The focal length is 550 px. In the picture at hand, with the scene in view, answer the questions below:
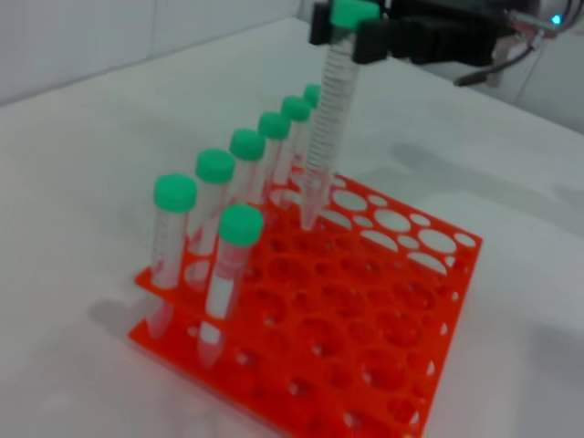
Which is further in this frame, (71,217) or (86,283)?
(71,217)

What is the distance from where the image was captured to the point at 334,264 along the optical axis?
0.35m

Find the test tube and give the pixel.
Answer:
(327, 128)

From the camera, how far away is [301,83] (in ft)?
2.39

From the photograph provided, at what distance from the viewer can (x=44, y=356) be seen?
1.019ft

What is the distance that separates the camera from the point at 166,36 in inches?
26.47

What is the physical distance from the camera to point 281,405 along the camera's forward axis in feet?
1.03

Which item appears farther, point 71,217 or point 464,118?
point 464,118

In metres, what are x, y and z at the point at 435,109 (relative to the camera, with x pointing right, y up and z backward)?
(0.207, 0.156, -0.773)

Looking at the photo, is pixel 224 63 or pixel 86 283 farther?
pixel 224 63

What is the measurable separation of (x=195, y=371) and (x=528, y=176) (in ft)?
1.66

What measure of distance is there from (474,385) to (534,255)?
202 millimetres

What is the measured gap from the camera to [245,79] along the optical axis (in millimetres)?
691

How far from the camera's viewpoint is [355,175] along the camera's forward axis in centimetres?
56.6

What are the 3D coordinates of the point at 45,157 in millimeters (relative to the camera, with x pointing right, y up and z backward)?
(-197, 53, -460)

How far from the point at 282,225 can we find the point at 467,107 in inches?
20.81

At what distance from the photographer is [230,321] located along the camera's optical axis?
0.960ft

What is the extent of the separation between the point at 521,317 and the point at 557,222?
19.1cm
